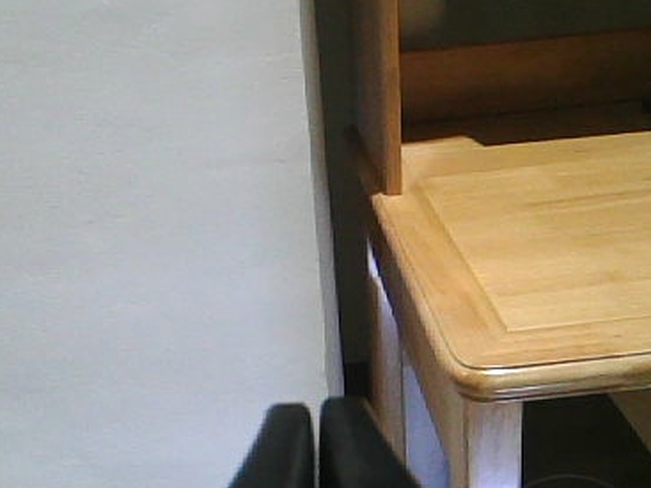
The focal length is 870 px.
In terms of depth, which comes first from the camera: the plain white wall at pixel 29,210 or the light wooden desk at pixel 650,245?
the light wooden desk
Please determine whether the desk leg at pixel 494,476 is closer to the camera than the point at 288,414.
nope
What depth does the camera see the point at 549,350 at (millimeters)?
537 mm
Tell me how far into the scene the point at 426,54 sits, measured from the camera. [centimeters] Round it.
96 cm
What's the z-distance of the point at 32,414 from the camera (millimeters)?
843 mm
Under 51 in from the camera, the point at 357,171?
yep
